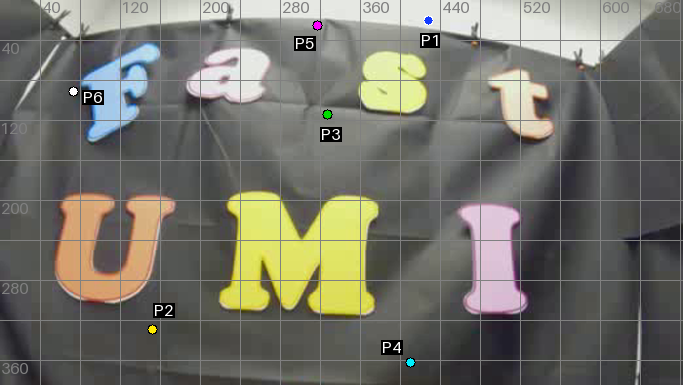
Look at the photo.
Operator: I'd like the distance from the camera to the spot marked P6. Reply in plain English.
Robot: It's roughly 1.104 m from the lens.
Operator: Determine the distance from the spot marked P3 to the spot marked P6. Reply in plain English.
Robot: The distance is about 0.822 m.
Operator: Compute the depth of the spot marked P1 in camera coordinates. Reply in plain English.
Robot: Roughly 1.350 m.
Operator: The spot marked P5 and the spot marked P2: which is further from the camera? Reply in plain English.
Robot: The spot marked P5 is deeper.
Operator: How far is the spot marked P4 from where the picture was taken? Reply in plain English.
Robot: I'd say 0.862 m.
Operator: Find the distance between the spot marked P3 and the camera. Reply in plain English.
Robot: I'd say 1.139 m.
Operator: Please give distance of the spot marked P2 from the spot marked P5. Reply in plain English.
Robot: approx 1.116 m
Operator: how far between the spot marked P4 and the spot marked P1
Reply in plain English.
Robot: It's about 1.252 m.
